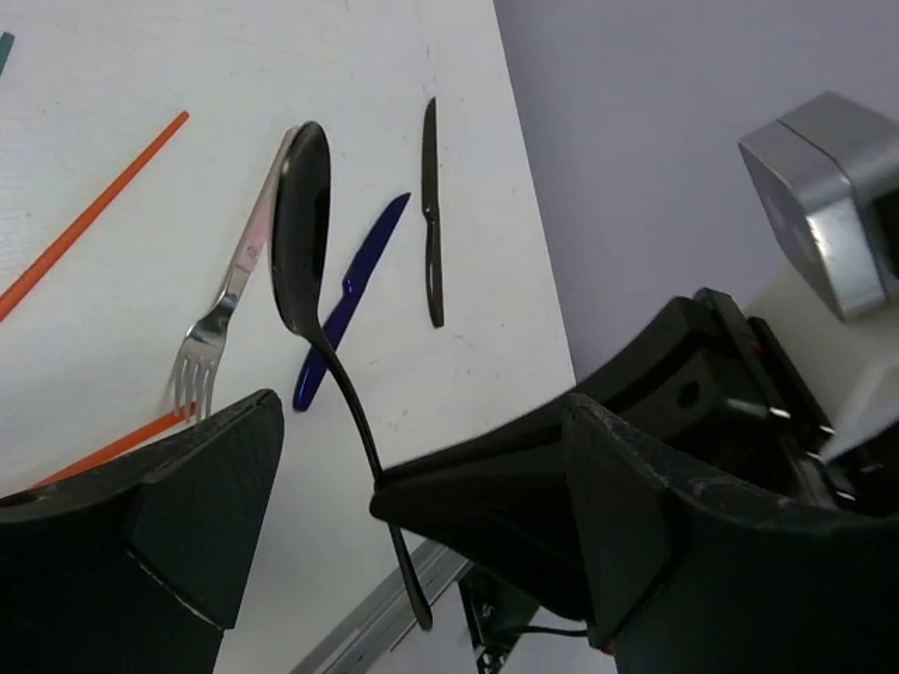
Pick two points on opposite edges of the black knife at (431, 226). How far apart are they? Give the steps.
Actual span ≈ 20.8 cm
Edge pixels: (427, 104), (435, 327)
Apparent span = √((435 − 427)² + (327 − 104)²) = 223 px
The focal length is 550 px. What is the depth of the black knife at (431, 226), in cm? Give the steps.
Depth = focal length × actual span ÷ apparent span = 550 × 20.8 ÷ 223 = 51.3 cm
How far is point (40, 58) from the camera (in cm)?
26.0
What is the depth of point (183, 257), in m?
0.31
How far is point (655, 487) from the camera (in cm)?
8.2
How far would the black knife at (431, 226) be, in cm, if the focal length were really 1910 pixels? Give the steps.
Depth = focal length × actual span ÷ apparent span = 1910 × 20.8 ÷ 223 = 178.2 cm
